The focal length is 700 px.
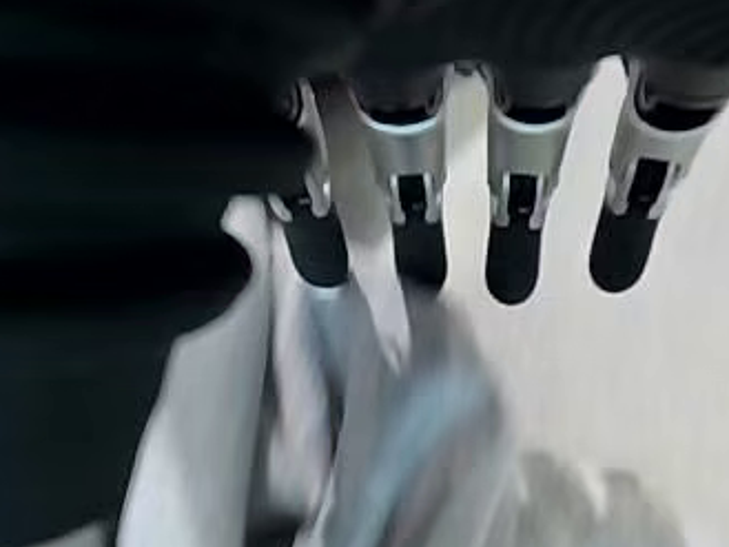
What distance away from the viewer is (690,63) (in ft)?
0.279

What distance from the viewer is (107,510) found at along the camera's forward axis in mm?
69

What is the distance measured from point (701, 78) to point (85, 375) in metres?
0.088

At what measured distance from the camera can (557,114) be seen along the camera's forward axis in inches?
5.51

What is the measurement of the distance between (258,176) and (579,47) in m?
0.041

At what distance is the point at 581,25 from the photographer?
7.7cm

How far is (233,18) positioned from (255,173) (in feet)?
0.038

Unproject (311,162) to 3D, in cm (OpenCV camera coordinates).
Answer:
(-0.5, -1.0, 6.6)

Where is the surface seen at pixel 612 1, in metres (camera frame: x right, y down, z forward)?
(0.025, -0.027, 0.074)

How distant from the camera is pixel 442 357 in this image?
0.518 ft

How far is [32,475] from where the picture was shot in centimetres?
6.1

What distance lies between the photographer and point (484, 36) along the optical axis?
79mm

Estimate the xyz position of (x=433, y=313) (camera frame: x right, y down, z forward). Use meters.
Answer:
(0.016, 0.009, 0.162)

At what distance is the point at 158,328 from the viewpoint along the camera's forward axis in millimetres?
61

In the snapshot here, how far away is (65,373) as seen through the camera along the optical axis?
0.058 m

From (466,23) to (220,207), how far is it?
0.034 meters
